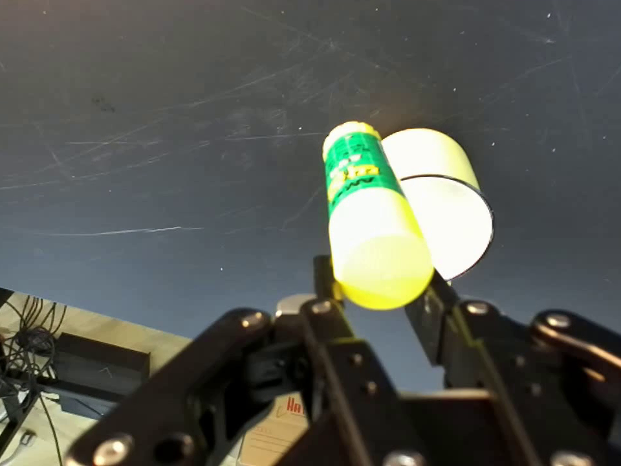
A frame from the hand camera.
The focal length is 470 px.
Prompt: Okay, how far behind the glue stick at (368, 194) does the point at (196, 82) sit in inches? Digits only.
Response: 8.5

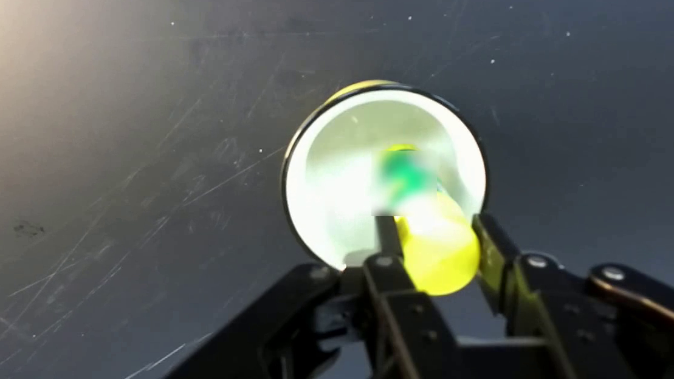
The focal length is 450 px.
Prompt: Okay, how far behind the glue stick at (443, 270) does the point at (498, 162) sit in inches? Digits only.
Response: 5.3

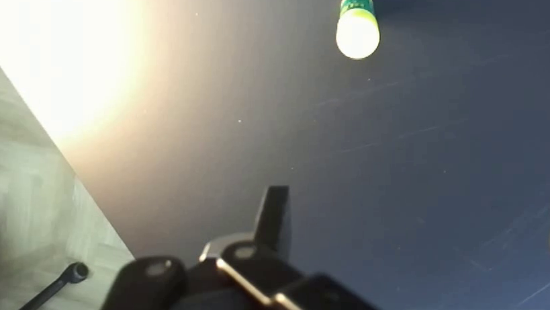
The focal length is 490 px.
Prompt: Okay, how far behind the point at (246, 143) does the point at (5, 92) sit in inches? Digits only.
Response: 35.5

